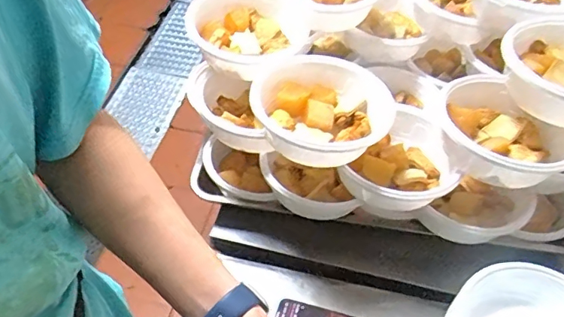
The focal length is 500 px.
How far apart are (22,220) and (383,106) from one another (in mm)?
469

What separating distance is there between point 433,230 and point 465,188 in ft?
0.34

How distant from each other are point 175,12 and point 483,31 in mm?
2006

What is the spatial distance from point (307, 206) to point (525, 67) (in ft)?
0.99

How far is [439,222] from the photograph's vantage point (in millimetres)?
672

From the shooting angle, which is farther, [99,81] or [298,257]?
[298,257]

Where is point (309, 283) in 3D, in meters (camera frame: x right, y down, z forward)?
(0.038, 0.179, 0.700)

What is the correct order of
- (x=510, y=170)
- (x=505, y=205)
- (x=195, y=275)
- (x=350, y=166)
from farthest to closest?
(x=505, y=205)
(x=350, y=166)
(x=510, y=170)
(x=195, y=275)

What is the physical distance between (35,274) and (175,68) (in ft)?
6.93

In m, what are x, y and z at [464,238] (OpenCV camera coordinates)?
(0.239, 0.107, 0.665)

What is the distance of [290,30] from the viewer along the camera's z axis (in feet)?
2.51

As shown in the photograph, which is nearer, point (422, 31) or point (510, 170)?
point (510, 170)

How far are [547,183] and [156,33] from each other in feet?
6.93

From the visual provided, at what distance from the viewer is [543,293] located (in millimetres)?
626

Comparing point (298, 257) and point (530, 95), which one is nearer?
point (530, 95)

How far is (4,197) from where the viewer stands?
27.2 centimetres

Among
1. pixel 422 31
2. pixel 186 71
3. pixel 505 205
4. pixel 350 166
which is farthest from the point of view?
pixel 186 71

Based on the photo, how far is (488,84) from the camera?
71.6cm

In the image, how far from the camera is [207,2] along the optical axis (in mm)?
753

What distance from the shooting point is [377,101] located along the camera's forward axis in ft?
2.16

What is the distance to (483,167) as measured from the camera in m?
0.59

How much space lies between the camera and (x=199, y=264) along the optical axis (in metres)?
0.38

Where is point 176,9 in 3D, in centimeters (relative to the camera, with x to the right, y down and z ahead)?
(-53.6, -74.3, 255.6)
